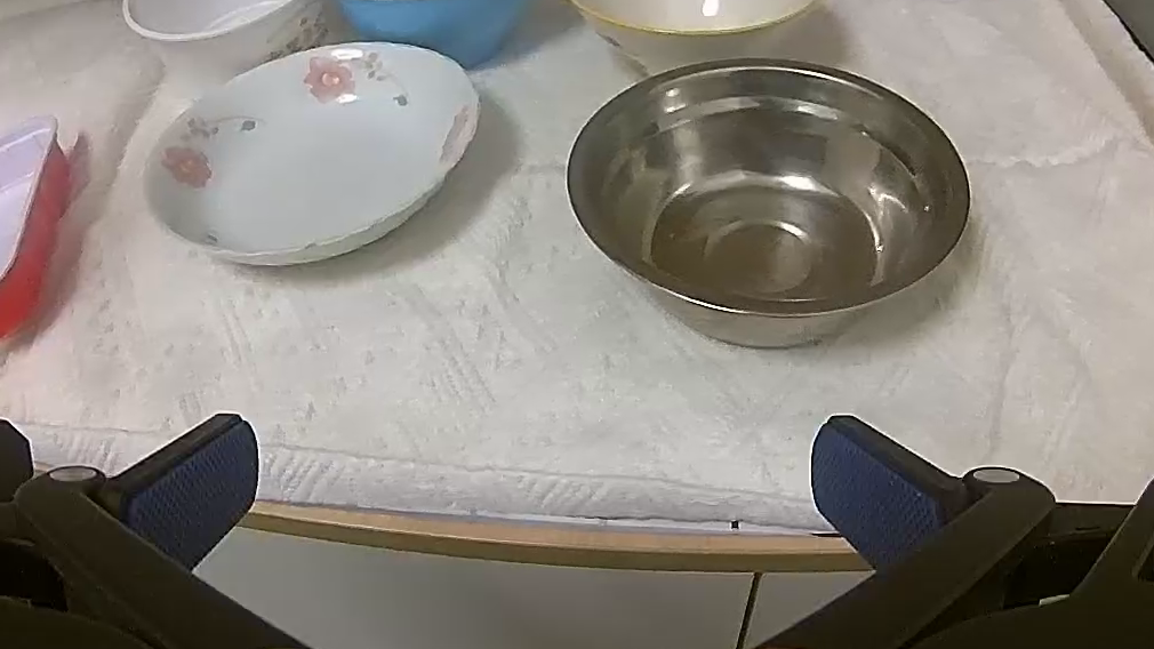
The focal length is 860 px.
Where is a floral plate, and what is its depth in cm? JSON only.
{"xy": [307, 157], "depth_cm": 49.3}
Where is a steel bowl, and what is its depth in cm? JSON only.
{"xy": [771, 198], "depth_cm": 40.8}
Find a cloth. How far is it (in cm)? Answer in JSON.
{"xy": [1134, 312], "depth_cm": 34.6}
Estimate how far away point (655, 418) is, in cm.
32.9
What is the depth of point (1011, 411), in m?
0.309
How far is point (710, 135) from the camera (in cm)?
41.6
